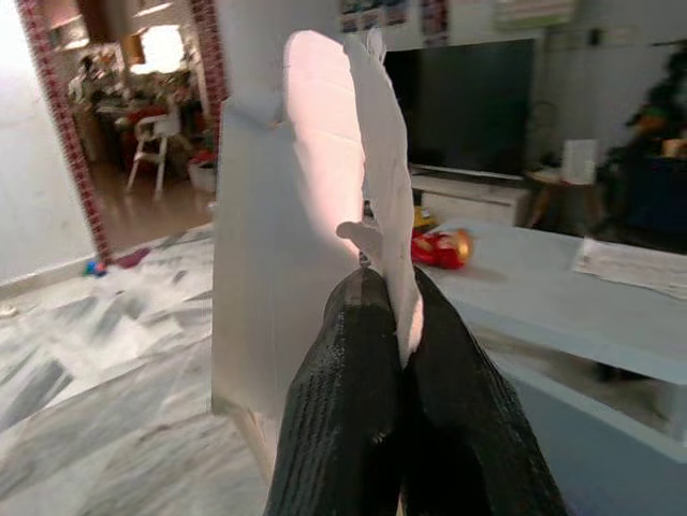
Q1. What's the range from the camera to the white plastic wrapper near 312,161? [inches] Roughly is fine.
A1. Roughly 5 inches from the viewpoint.

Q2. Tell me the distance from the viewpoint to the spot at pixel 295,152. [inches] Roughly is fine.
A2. 5 inches, roughly.

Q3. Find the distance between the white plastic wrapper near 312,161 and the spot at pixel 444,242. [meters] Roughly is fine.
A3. Straight line: 0.94 meters.

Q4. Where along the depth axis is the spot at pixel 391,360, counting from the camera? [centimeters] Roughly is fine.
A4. Looks like 6 centimeters.

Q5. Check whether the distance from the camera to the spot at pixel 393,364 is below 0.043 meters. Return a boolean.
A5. False

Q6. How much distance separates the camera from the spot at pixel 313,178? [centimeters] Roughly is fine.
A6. The spot at pixel 313,178 sits about 12 centimeters away.

